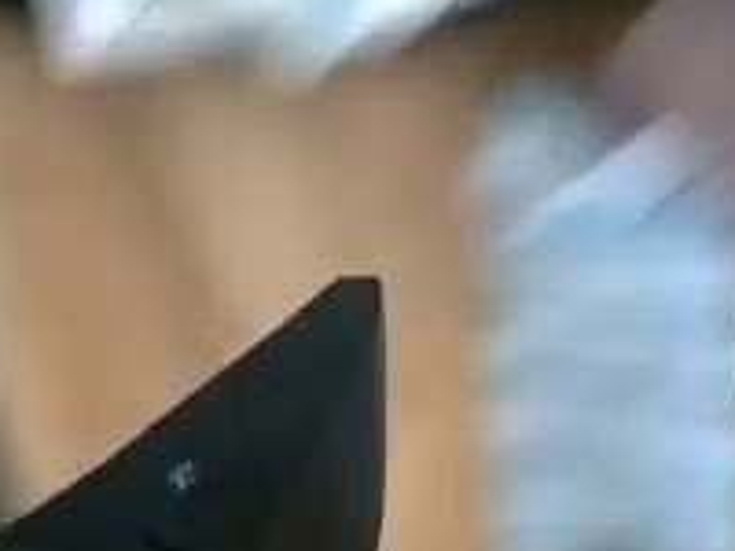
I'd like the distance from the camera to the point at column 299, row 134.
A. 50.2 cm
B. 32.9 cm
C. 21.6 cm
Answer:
B.
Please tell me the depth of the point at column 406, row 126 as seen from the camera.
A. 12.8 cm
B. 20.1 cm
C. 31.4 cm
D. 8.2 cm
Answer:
C.
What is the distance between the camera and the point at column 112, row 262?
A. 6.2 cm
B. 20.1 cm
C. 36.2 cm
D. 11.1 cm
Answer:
C.
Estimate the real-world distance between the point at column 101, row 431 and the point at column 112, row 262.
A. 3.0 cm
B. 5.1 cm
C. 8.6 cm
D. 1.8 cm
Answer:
B.
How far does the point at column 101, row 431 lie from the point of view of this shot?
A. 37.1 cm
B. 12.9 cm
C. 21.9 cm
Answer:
A.
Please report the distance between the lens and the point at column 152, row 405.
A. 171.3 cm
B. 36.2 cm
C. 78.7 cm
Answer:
B.
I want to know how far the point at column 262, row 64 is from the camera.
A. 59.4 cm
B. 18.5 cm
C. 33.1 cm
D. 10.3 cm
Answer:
C.
